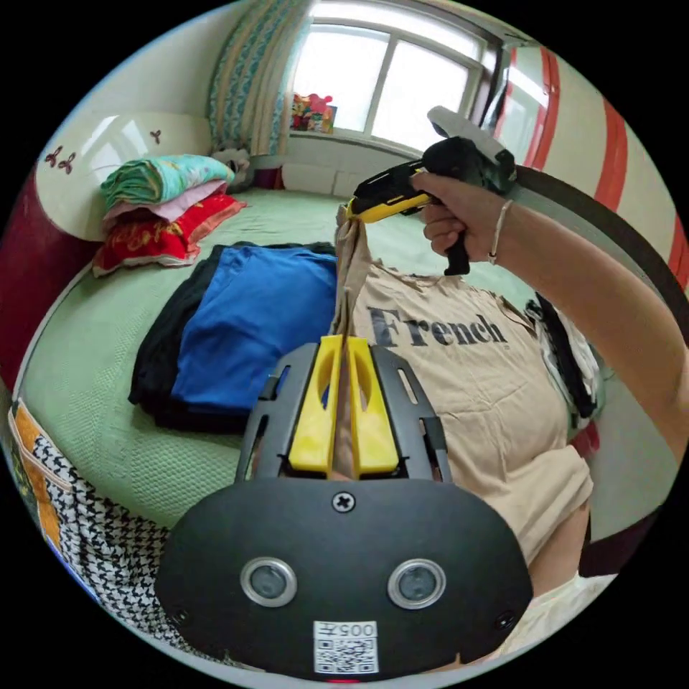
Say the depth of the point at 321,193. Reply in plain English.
Seen from the camera, the point at 321,193 lies at a depth of 131.8 cm.
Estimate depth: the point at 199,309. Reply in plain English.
The point at 199,309 is at a depth of 25.2 cm.
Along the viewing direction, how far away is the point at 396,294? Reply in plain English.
The estimated depth of the point at 396,294 from the camera is 48.1 cm.
